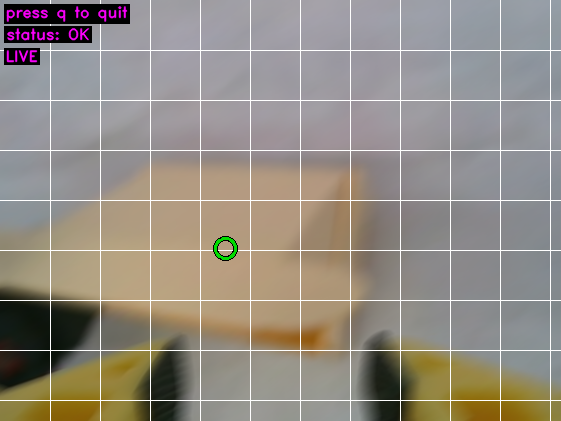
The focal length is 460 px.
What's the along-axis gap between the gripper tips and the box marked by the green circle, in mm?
99mm.
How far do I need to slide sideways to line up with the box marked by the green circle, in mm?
20mm left.
